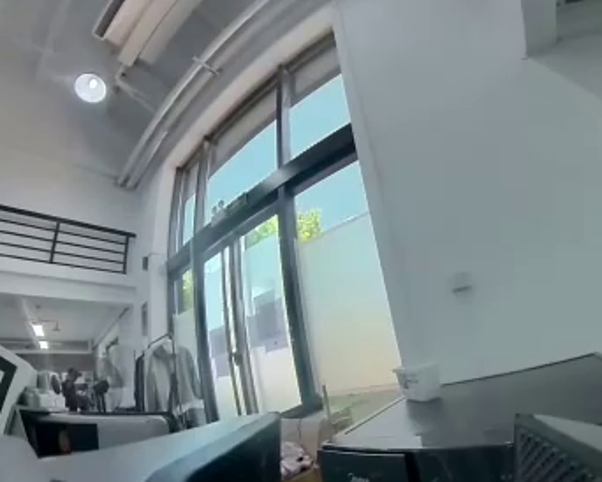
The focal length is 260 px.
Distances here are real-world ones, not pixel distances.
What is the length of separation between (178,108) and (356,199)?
13.520ft

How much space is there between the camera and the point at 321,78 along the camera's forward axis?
3100mm

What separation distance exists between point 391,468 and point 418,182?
136.5cm

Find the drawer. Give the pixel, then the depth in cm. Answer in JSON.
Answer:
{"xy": [368, 481], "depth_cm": 32.3}

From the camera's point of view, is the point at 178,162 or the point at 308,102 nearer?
the point at 308,102

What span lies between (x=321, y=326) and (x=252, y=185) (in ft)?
6.505

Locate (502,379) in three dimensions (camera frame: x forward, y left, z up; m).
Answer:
(0.520, -0.537, -0.376)

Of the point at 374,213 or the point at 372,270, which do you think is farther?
the point at 372,270

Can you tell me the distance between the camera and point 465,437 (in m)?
0.273

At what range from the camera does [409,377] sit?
610mm

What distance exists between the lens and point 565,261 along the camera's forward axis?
2.461 feet

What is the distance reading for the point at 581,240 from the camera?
71.9 centimetres

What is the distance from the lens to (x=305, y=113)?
118.54 inches

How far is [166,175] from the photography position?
532.3 cm

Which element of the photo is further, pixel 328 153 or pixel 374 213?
pixel 328 153

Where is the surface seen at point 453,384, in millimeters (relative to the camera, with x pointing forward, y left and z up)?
(652, -456, -448)

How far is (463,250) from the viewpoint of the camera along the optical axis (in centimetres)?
109.5

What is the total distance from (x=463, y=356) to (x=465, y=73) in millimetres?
1657
